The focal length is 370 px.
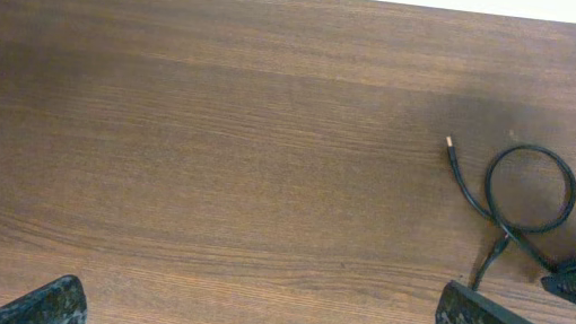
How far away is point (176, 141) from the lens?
46.7cm

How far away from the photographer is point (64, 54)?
0.504 meters

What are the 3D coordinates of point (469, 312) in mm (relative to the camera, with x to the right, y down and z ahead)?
(41, 34, 85)

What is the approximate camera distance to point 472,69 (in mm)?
526

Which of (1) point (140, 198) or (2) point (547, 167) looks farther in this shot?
(2) point (547, 167)

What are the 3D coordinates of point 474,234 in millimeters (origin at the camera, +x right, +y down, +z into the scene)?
(222, 86, 445)

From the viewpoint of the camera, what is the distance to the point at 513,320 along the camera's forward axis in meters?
0.074

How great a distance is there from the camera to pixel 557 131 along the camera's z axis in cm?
49.9

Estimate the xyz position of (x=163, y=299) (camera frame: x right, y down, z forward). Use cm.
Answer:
(-14.0, 15.4, 39.9)

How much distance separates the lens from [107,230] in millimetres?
422

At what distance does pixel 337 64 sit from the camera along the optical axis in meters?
0.519

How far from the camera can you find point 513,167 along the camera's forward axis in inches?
18.79

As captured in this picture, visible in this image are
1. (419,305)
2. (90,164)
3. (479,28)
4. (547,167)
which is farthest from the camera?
(479,28)

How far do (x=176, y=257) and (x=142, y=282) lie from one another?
4.6 cm

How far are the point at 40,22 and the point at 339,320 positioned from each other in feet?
1.906

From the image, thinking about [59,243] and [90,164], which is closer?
[59,243]

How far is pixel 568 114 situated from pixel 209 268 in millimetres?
510

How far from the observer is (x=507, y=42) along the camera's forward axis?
545 mm

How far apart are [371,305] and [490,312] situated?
36.0cm

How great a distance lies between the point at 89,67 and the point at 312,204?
1.185ft

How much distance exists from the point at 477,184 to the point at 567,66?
237mm

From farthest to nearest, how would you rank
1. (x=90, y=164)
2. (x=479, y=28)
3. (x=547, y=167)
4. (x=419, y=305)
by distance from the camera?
(x=479, y=28), (x=547, y=167), (x=90, y=164), (x=419, y=305)

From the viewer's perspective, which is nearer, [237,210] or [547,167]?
[237,210]
